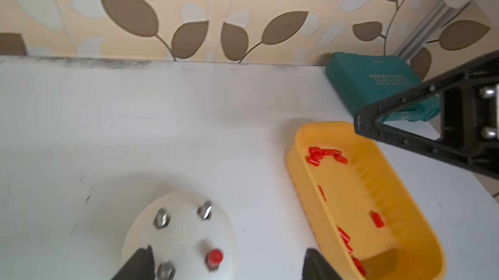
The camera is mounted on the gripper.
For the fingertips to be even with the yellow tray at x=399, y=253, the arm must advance 180 mm.
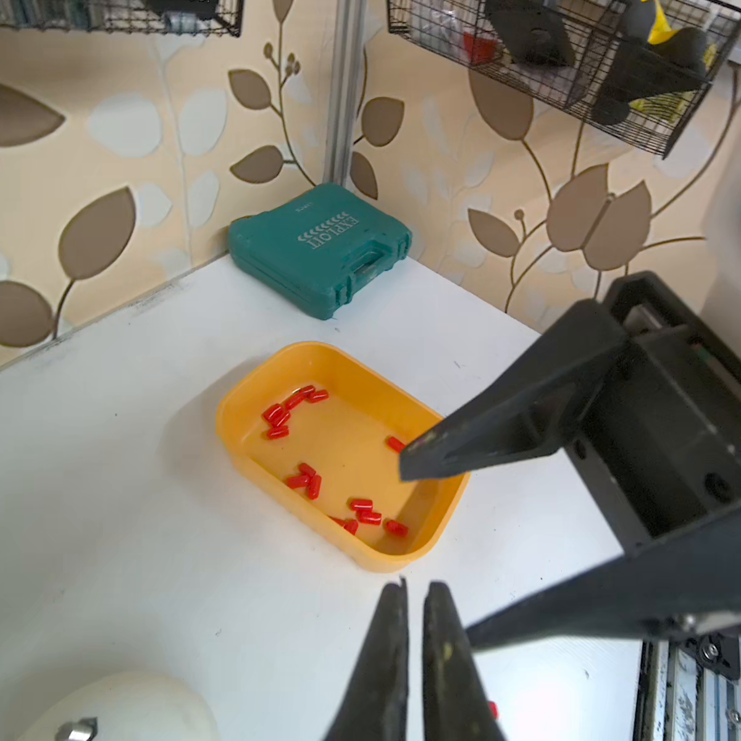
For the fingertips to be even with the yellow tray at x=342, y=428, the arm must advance 342 mm.
